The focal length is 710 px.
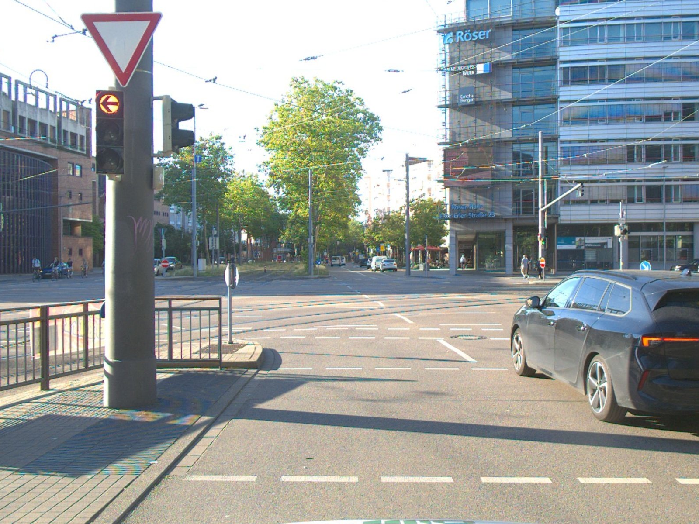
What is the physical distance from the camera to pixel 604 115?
193ft

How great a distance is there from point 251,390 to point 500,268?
202ft

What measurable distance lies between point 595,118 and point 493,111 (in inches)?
353

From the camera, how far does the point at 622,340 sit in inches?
247

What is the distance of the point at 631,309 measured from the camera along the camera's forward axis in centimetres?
675

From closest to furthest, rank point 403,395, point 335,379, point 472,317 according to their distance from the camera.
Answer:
point 403,395 → point 335,379 → point 472,317

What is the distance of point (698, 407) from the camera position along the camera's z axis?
5652 mm

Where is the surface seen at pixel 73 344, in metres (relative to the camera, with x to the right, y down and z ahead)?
(-3.47, 0.99, 9.04)

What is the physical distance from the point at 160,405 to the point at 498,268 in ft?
215

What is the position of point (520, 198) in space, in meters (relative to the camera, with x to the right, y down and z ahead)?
(15.20, -5.38, 62.11)

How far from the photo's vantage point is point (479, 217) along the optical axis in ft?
204

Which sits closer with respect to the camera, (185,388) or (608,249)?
(185,388)

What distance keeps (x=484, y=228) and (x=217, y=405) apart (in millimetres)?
57425

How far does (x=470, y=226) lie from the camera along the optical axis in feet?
209

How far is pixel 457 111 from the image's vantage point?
6431cm

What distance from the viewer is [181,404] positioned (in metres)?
7.63

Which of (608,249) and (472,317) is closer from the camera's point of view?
(472,317)

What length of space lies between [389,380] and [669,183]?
184 ft

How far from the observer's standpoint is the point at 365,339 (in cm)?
1364

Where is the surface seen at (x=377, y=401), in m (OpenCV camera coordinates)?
(0.31, 1.48, 7.85)

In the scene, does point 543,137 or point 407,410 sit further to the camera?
point 543,137

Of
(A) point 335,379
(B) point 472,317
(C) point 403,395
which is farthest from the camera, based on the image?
(B) point 472,317

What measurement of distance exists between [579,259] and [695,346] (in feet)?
192
